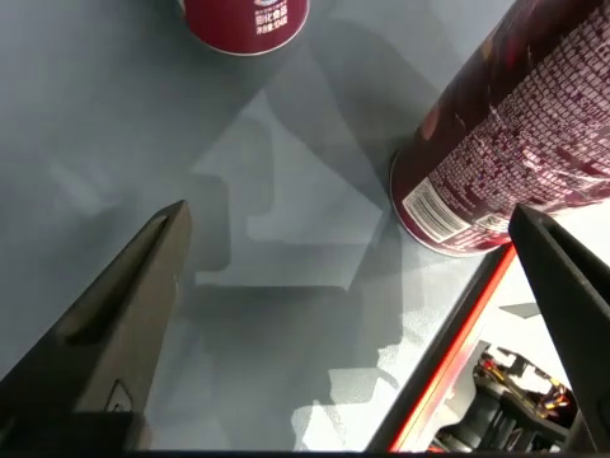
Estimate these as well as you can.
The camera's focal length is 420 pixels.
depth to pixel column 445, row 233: 0.173 m.
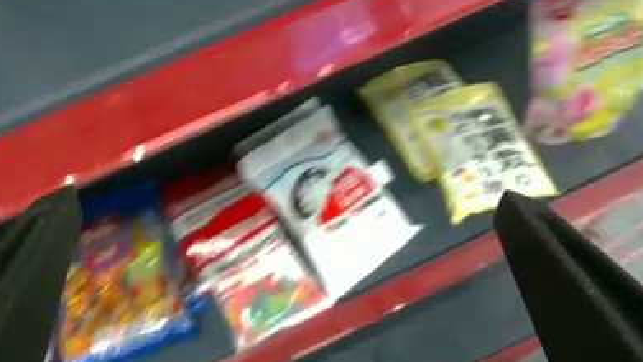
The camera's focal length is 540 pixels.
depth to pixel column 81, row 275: 0.650 m.
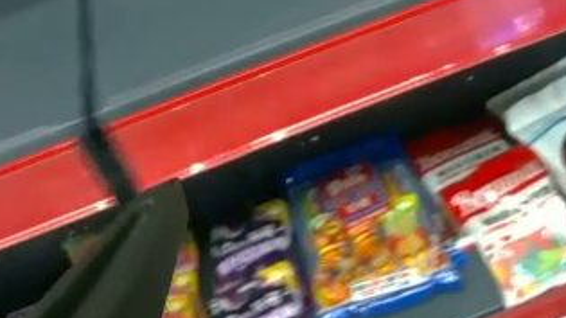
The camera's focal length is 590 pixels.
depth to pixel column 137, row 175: 0.337 m.
